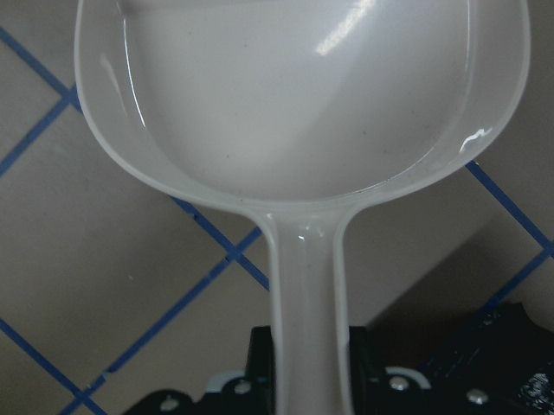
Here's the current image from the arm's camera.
In this picture, how far from the camera is pixel 155,35 (meters)?
approx. 0.232 meters

Give the depth of pixel 519,325 relative to the camera. I need it in meters.
approx. 0.410 meters

Next, the distance between pixel 385,396 and pixel 524,54. I need it in meters.
approx. 0.188 meters

